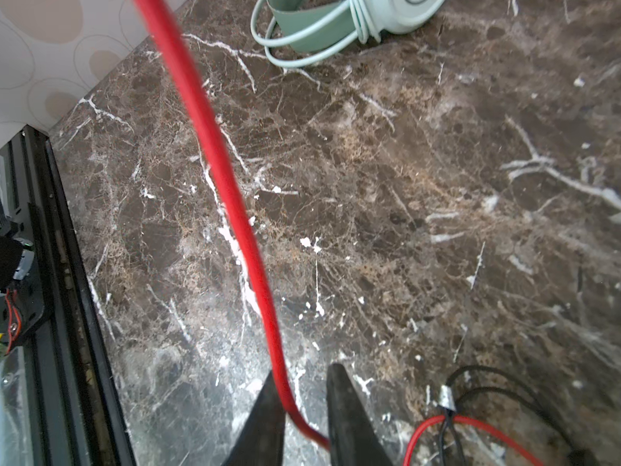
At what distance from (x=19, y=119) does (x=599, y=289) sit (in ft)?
2.678

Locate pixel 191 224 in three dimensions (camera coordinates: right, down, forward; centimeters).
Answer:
(-12.9, -0.9, 28.2)

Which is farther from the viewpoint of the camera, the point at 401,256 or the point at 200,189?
the point at 200,189

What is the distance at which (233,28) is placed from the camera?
385 millimetres

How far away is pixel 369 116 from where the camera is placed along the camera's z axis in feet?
0.855

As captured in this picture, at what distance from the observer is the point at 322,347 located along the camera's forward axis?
0.202m

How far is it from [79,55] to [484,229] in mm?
688

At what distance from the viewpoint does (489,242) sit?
0.631 ft

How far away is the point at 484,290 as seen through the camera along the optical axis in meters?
0.184

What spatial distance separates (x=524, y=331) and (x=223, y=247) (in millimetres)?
245

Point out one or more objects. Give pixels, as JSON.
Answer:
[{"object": "red cable", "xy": [217, 161]}]

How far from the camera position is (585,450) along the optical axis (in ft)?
0.477

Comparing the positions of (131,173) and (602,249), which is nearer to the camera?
(602,249)

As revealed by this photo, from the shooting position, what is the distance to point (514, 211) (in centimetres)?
19.5

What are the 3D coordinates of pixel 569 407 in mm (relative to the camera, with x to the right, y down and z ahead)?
(149, 93, 153)

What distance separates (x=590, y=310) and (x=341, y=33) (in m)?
0.290

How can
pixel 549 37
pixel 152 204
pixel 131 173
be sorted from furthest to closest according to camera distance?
pixel 131 173 → pixel 152 204 → pixel 549 37

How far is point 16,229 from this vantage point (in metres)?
0.356
